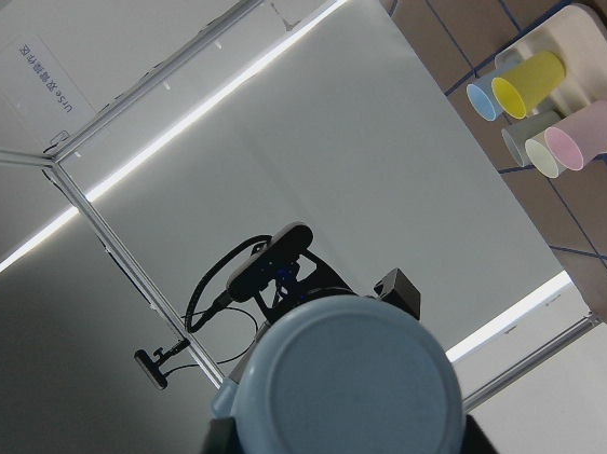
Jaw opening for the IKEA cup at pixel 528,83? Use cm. That'd be about 6.6 centimeters.
